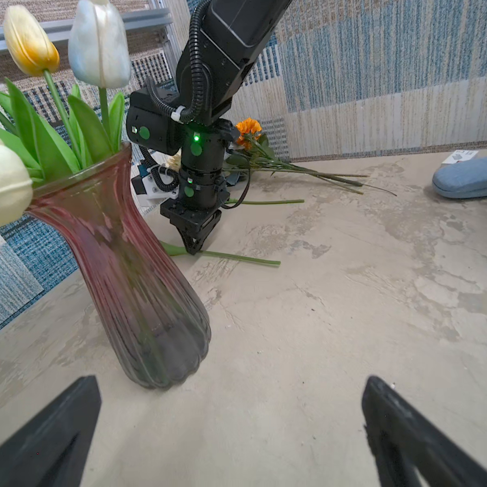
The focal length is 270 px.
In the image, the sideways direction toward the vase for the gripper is left.
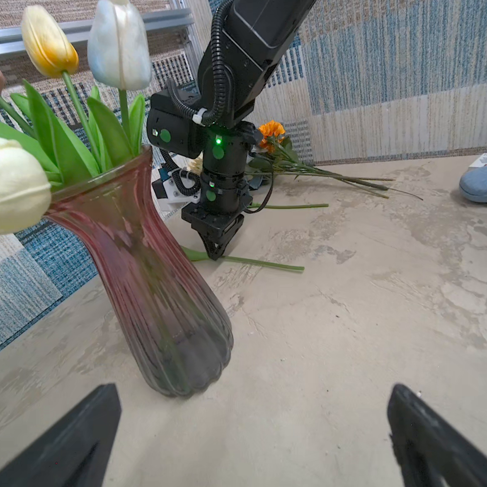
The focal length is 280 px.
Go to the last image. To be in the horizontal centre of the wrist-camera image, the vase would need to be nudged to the right.
